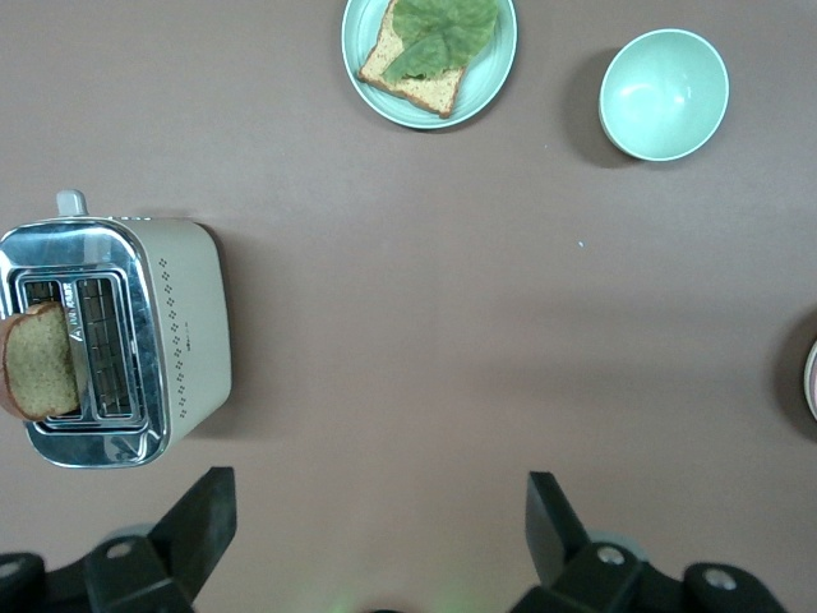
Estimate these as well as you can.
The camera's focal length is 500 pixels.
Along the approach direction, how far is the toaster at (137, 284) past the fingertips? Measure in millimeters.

Around 301 millimeters forward.

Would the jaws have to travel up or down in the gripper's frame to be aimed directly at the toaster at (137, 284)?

Shift up.

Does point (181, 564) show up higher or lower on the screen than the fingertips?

In the image, point (181, 564) appears lower than the fingertips.

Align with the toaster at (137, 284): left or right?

Should be left.

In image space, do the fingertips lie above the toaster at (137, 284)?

No.

